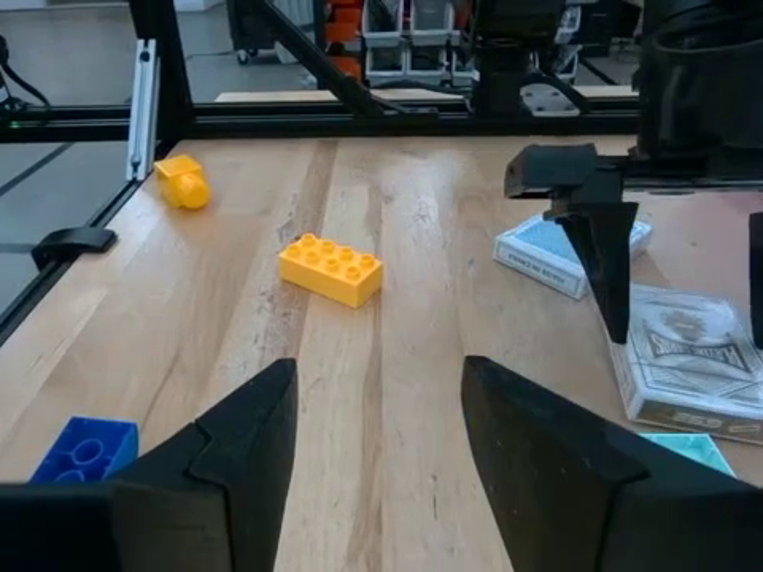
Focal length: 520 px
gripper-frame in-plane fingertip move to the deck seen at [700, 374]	Right: 0.167 m and down: 0.069 m
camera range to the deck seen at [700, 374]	0.245 m
